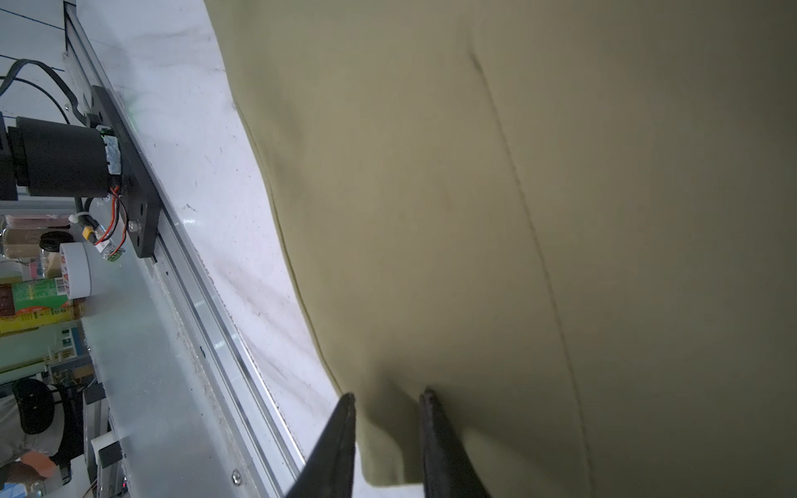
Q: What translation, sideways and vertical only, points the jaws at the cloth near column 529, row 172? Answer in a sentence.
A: Shift 3.4 cm to the right and 7.3 cm up.
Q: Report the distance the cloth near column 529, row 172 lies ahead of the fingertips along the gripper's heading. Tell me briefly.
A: 0.8 cm more.
